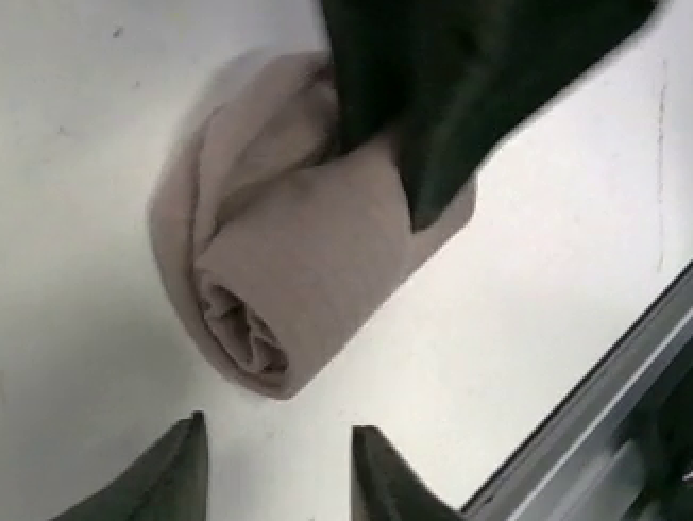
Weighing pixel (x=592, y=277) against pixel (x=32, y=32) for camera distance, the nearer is pixel (x=32, y=32).
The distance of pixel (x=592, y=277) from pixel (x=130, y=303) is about 199 millimetres.
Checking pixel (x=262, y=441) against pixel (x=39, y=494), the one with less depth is pixel (x=39, y=494).
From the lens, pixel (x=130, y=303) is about 201 millimetres away.
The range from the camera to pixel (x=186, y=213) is 215 millimetres.
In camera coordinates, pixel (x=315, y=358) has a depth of 193 millimetres.
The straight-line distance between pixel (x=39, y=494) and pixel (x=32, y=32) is 106 millimetres.
